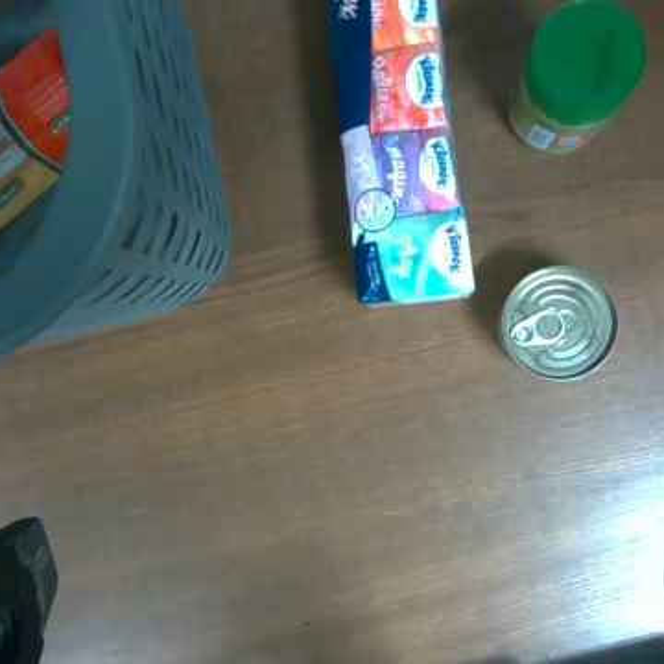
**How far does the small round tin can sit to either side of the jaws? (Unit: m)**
right: 0.13 meters

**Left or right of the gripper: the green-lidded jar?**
right

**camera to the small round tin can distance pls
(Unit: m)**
0.39 meters

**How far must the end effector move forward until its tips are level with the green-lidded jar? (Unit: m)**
0.31 meters

